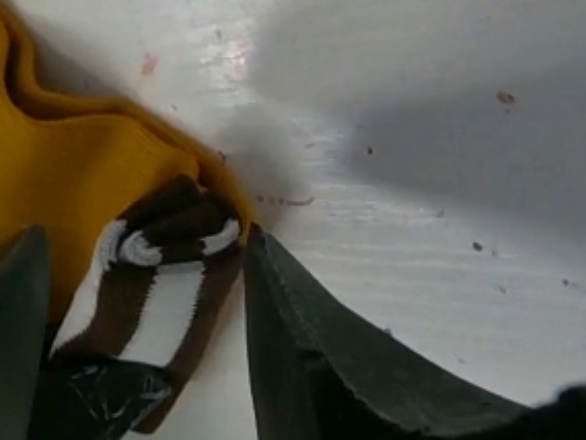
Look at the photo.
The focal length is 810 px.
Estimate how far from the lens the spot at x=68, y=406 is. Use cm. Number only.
19.0
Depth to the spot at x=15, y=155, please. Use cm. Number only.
19.0
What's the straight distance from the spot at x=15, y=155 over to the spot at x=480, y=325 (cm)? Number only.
11.2
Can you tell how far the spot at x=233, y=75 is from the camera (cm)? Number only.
16.3
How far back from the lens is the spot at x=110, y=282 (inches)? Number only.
6.6
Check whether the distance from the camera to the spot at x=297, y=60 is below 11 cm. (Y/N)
N.
